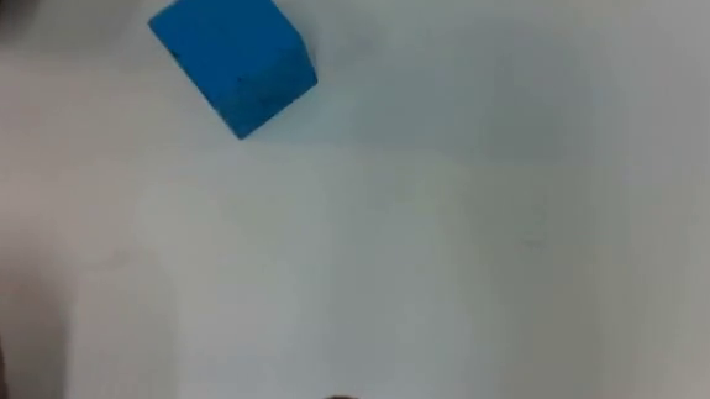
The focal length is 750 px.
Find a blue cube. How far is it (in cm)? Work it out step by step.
Pixel: (229, 36)
Edges: (194, 82), (282, 14)
Span in pixels = √((282 - 194)² + (82 - 14)²) = 111 px
Actual span ≈ 5.0 cm
Depth = focal length · actual span / span in pixels = 750 · 5.0 / 111 = 33.8 cm
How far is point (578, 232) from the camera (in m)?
0.357
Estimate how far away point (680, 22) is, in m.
0.378
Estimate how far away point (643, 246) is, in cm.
35.4
